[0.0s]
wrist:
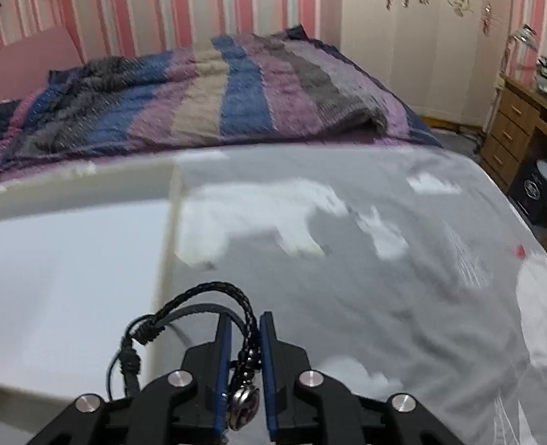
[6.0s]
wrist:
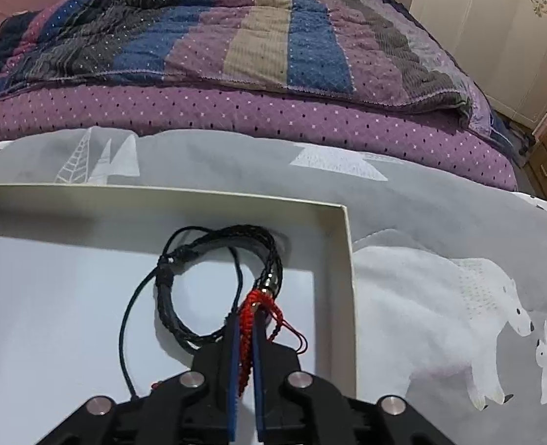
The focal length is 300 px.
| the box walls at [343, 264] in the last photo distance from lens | 13.8 centimeters |
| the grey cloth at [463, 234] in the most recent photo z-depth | 19.3 centimeters |
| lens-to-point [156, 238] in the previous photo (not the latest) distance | 26.3 centimeters |
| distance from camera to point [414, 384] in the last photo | 13.4 centimeters |
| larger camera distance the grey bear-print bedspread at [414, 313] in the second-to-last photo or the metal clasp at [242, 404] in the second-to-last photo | the grey bear-print bedspread |
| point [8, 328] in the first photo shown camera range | 17.9 centimeters |
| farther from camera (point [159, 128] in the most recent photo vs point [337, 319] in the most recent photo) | point [159, 128] in the most recent photo |
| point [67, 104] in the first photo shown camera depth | 120.1 centimeters |
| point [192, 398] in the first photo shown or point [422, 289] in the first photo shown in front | point [192, 398] in the first photo shown |
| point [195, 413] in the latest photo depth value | 6.4 centimeters |
